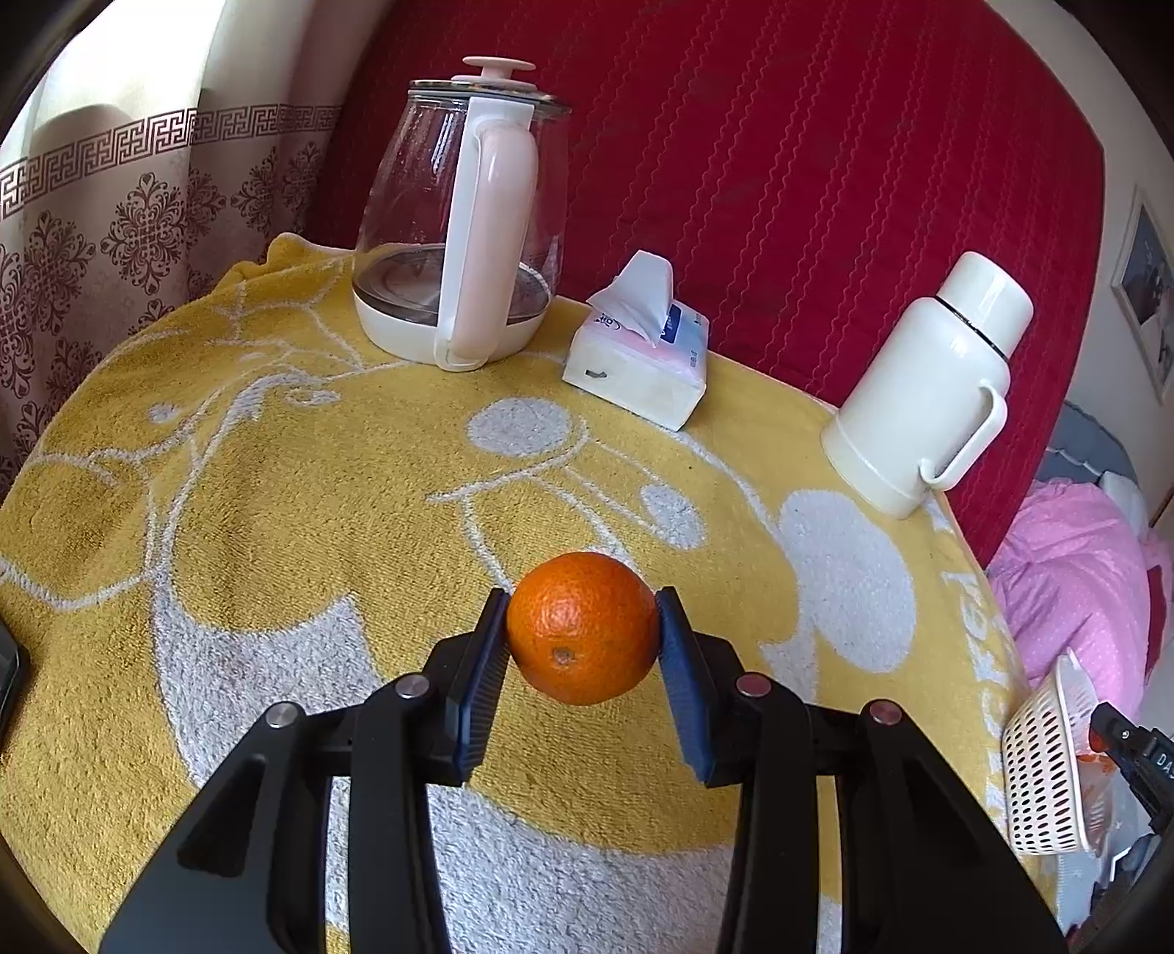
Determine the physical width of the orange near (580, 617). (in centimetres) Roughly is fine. Approximately 4 cm.
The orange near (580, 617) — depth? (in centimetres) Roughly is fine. The camera is 10 cm from the orange near (580, 617).
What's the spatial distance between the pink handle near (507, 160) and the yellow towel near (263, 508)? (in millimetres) Somewhere around 189 mm.
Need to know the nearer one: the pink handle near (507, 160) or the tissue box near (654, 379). The pink handle sits closer.
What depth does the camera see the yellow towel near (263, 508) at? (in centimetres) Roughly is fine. The depth is 17 cm.
